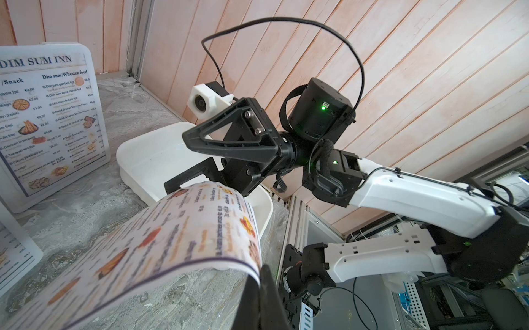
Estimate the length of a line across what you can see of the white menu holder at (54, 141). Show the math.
Actual size ≈ 22.3 cm
Edges: (55, 43), (55, 192)
Size in the image = 192 - 43 = 149 px
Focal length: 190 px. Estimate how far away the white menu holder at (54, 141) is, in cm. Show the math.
Depth = focal length × actual size / size in the image = 190 × 22.3 / 149 = 28.4 cm
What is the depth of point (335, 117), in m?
0.231
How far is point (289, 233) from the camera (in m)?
0.604
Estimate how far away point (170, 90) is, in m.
0.650
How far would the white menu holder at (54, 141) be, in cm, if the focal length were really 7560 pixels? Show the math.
Depth = focal length × actual size / size in the image = 7560 × 22.3 / 149 = 1131.5 cm
